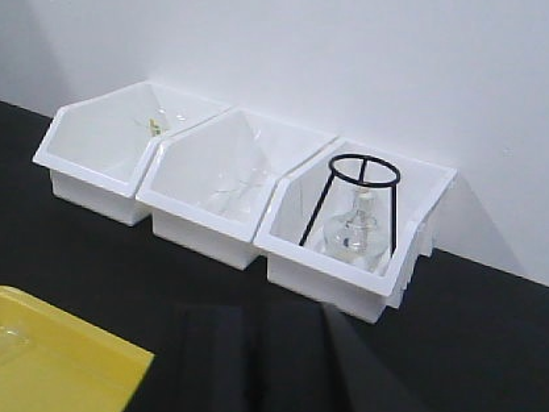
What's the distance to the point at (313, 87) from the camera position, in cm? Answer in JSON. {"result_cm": 85.5}
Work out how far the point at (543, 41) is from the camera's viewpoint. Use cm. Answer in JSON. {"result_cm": 71.6}
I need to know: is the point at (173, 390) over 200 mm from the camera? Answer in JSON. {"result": false}
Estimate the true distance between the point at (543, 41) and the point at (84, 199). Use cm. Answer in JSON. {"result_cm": 56.7}
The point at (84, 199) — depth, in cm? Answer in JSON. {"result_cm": 81.7}
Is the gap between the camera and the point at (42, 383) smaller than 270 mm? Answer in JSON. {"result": false}
